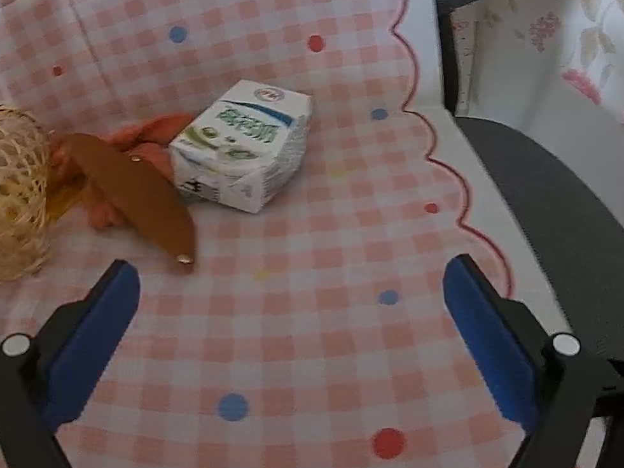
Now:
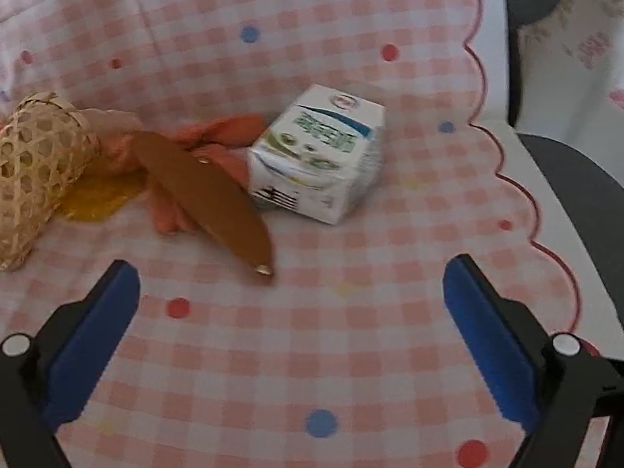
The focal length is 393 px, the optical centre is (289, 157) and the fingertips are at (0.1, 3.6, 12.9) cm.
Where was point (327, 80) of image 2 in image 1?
[256, 74]
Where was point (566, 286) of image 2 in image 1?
[495, 268]
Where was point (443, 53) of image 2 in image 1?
[370, 40]
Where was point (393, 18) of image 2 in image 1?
[316, 9]
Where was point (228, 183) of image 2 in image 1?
[158, 179]
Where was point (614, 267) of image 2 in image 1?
[568, 250]
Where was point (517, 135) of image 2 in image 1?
[454, 118]
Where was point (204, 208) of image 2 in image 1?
[135, 204]
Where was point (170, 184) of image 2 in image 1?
[104, 183]
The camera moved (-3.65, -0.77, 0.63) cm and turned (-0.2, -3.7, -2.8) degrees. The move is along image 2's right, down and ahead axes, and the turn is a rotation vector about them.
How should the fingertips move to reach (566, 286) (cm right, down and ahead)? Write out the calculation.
In image 1: (495, 268)
Lens distortion: too large to triangulate
Depth by eye ≈ 17.8 cm
Right of the camera ≈ 16.2 cm
Down from the camera ≈ 7.5 cm
Offset = (right, down, depth) − fingertips = (16.2, 7.5, 17.8) − (0.1, 3.6, 12.9) = (16.1, 3.9, 4.9) cm
Would the fingertips close on that exact spot? no
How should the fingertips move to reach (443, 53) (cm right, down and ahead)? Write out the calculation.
In image 1: (370, 40)
Lens distortion: too large to triangulate
Depth by eye ≈ 30.5 cm
Right of the camera ≈ 12.9 cm
Down from the camera ≈ -8.8 cm
Offset = (right, down, depth) − fingertips = (12.9, -8.8, 30.5) − (0.1, 3.6, 12.9) = (12.8, -12.4, 17.6) cm
Would the fingertips close on that exact spot? no
